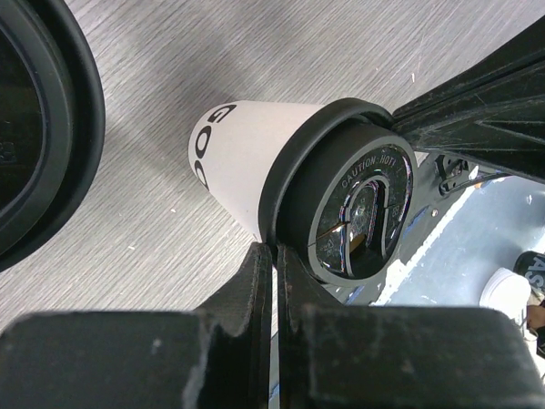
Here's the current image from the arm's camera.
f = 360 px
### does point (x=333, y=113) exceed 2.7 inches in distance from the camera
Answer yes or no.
Yes.

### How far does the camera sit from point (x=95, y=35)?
7.0 inches.

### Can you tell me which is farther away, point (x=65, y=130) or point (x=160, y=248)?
Point (x=160, y=248).

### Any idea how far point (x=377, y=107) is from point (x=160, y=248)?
6.5 inches.

